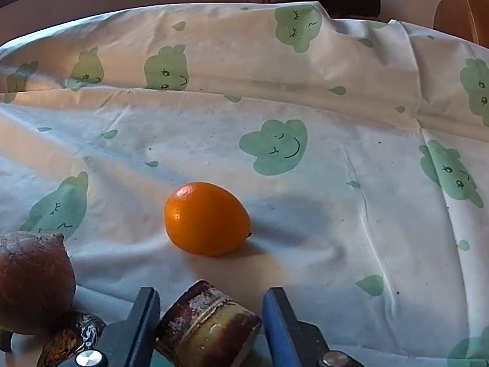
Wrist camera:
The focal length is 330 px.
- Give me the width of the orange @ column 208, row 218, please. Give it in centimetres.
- ~4.0 cm
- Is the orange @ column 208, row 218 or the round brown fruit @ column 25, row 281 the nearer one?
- the round brown fruit
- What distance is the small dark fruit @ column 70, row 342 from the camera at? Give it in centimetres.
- ~10.5 cm
